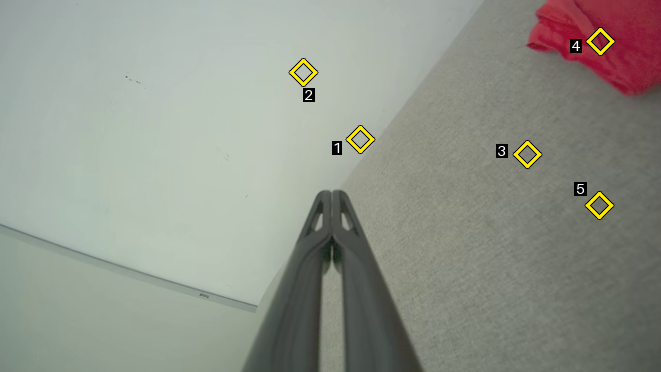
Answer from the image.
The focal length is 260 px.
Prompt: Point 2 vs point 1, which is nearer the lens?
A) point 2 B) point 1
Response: A) point 2

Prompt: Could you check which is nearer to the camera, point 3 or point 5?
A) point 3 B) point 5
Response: B) point 5

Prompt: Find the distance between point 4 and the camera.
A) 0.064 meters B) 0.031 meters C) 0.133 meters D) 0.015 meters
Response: C) 0.133 meters

